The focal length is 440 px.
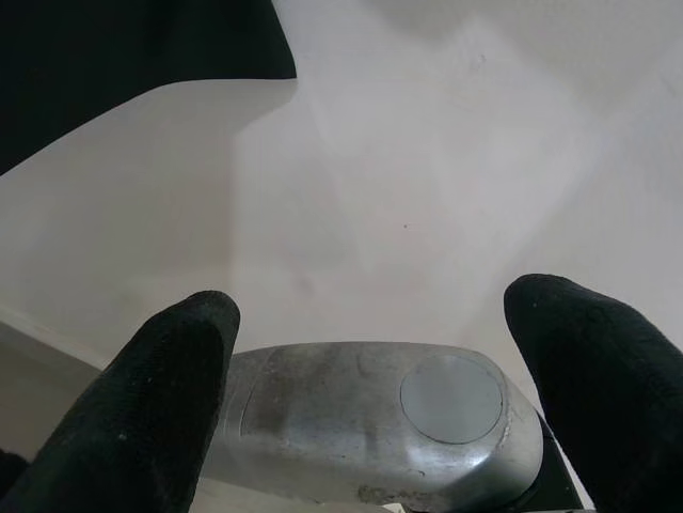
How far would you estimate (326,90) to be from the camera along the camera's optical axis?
310 mm

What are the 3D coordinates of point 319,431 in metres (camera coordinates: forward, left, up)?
(0.213, 0.013, -0.086)

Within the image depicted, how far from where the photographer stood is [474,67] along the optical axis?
0.947ft

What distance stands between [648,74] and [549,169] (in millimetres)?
85

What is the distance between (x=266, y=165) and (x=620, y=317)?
1.061 feet

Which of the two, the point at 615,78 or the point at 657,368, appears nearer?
the point at 657,368

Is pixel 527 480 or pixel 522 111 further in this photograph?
pixel 522 111

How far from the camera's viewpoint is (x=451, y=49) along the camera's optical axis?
0.924 ft

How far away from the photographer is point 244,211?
1.326ft

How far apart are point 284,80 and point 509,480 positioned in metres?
0.278

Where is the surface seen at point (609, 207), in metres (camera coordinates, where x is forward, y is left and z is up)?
(0.356, -0.219, 0.040)

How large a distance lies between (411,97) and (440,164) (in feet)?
0.197

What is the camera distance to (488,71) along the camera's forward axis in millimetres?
289

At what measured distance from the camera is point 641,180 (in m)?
0.333

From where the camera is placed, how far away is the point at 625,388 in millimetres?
65

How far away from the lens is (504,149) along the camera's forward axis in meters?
0.328

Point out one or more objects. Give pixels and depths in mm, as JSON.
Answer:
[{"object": "tiled floor", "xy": [428, 160], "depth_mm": 343}]

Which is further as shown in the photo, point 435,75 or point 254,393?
point 435,75
